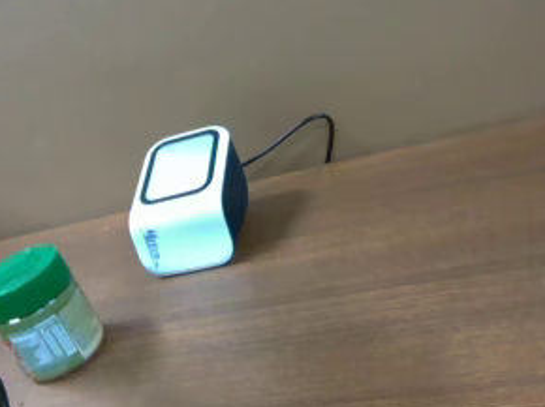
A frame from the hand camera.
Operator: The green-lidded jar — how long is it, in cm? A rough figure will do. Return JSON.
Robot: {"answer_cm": 10}
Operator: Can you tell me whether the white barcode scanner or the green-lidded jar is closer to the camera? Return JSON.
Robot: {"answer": "green-lidded jar"}
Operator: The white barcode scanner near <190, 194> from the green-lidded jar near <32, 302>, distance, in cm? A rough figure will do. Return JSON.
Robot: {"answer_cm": 15}
